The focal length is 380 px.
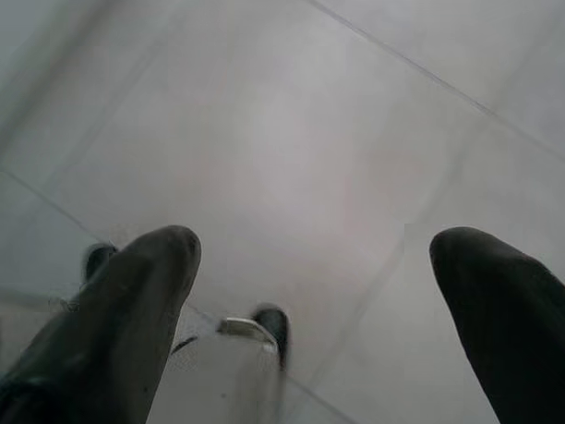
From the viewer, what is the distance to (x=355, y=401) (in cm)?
58.8

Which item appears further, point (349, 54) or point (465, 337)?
point (349, 54)

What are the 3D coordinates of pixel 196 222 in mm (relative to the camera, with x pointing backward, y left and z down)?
(-627, 145, 17)

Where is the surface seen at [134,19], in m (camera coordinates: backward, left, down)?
(-0.673, 0.272, -0.353)

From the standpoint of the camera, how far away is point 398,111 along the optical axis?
0.623 meters

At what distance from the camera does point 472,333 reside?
82mm

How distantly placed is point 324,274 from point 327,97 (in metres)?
0.300

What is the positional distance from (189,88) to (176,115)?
2.07 inches

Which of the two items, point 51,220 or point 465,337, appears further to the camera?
point 51,220

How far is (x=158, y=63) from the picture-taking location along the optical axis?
2.156 ft

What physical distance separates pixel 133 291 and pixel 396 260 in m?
0.578

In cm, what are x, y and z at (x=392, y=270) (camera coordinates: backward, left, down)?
(-60.2, -18.0, 9.4)

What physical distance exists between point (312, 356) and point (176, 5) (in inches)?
25.83

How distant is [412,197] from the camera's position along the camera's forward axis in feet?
2.003

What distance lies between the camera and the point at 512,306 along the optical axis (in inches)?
2.68

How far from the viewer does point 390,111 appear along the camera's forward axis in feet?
2.047

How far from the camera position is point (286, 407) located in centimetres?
59.2

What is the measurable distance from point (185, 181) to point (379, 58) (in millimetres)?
396

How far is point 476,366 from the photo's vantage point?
0.269 ft

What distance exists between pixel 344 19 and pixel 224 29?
0.697 ft

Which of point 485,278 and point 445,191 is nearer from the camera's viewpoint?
point 485,278
